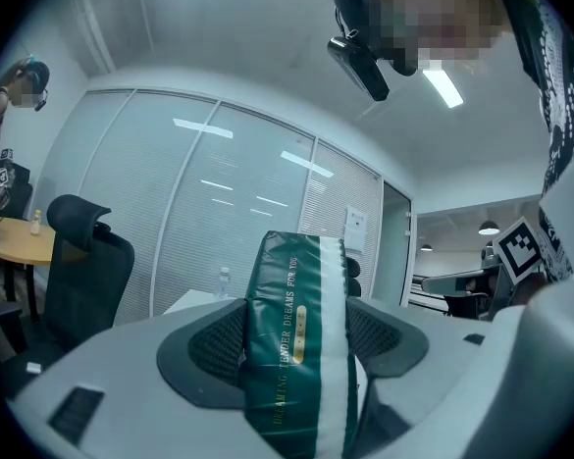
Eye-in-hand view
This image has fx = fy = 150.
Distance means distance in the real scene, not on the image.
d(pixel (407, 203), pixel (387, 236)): 0.70 metres
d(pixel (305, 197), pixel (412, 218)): 2.03 metres
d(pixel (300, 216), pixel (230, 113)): 1.23 metres
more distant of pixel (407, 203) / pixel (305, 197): Pixel (407, 203)
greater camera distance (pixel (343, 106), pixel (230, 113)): Pixel (343, 106)
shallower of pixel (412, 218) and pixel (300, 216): Pixel (300, 216)
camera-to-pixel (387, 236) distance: 2.16 metres
